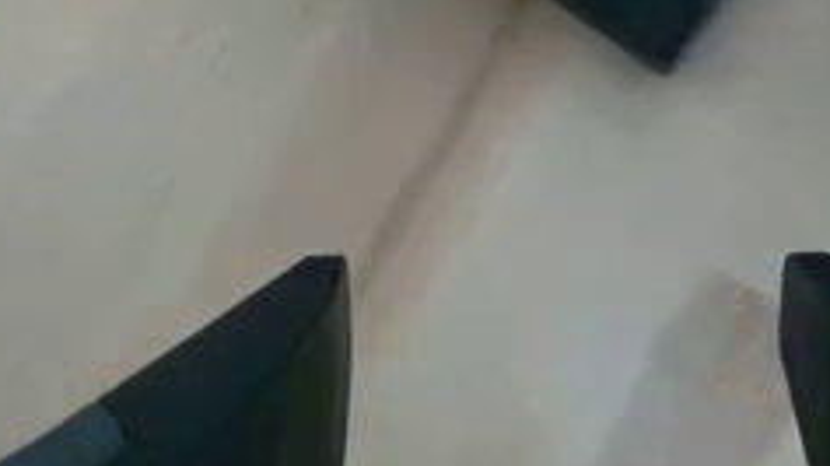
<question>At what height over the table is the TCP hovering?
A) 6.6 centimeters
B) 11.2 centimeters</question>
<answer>B</answer>
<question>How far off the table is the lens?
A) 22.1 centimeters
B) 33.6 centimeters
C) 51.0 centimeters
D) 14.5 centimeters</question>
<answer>A</answer>
